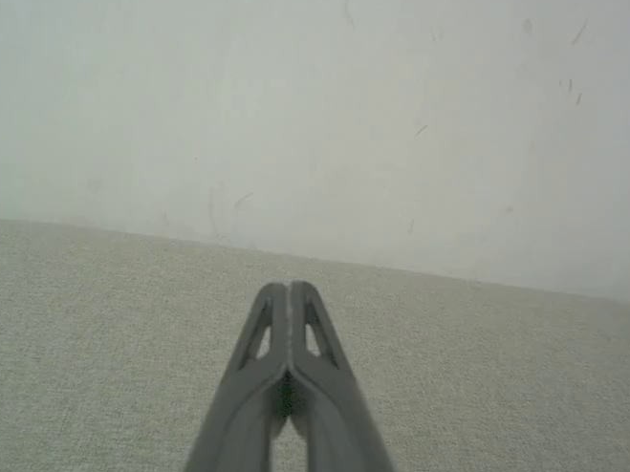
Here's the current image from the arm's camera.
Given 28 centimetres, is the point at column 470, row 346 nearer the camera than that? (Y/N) N.
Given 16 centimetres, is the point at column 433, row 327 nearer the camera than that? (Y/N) N.
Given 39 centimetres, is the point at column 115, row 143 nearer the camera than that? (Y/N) N.
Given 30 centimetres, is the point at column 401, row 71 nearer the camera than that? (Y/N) N.
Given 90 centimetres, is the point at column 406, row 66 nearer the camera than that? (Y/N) Y.
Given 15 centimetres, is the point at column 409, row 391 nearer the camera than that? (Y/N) N.
